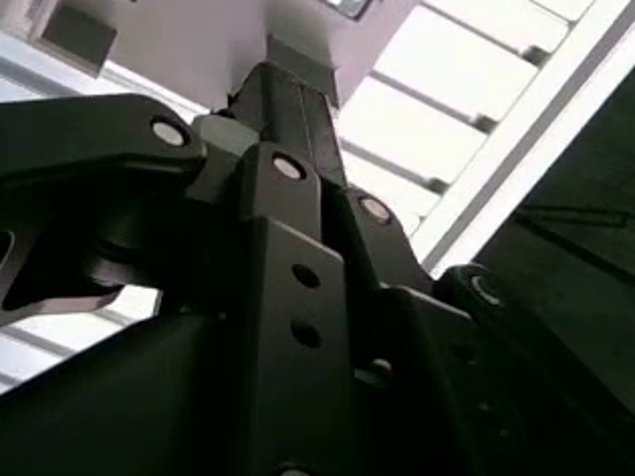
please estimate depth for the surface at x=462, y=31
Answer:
36.1 cm
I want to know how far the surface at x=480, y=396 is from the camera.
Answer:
9.0 cm
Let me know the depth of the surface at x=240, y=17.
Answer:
34.3 cm
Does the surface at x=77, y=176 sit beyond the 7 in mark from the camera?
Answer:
No
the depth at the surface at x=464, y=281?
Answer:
12.3 cm
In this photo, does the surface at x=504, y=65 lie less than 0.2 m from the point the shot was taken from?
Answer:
No
